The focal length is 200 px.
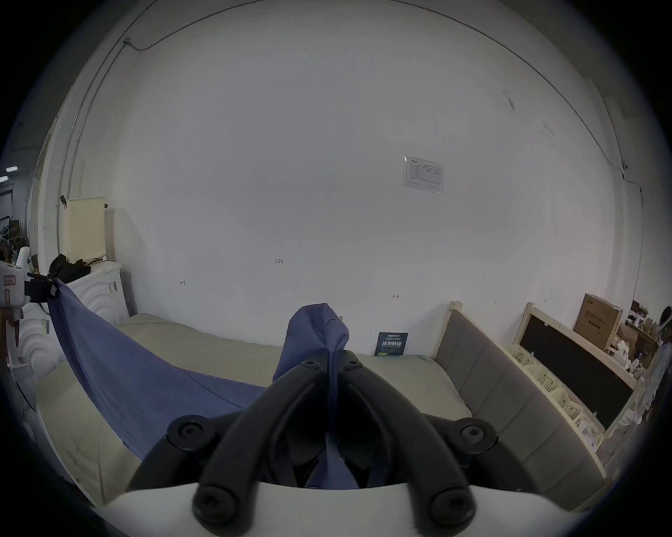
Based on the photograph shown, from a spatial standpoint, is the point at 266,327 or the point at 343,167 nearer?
the point at 343,167

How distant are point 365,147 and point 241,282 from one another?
0.923 meters

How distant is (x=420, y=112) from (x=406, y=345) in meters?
1.289

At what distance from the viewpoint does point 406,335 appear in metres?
1.046

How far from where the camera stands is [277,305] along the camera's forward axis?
1.005 metres

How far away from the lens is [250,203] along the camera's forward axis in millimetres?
887

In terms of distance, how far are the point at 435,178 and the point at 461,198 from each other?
18.0cm

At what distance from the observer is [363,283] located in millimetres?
976

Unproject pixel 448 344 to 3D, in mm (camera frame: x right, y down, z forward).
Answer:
(586, 391, 880)

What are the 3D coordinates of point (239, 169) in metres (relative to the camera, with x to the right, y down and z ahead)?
(-0.487, -0.499, 0.845)

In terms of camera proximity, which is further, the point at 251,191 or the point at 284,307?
the point at 284,307

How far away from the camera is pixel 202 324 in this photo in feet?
3.422

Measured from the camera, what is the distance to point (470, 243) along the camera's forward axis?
91.9 cm

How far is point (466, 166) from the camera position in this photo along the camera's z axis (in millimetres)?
817

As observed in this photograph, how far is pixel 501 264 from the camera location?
3.087ft

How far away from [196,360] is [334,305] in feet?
2.485

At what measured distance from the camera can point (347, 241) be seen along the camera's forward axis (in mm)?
930

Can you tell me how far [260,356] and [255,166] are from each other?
0.949m

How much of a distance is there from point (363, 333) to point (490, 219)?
3.182ft

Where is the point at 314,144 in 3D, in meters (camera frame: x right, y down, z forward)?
(-0.103, -0.585, 0.818)

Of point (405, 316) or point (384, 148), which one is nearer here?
point (384, 148)
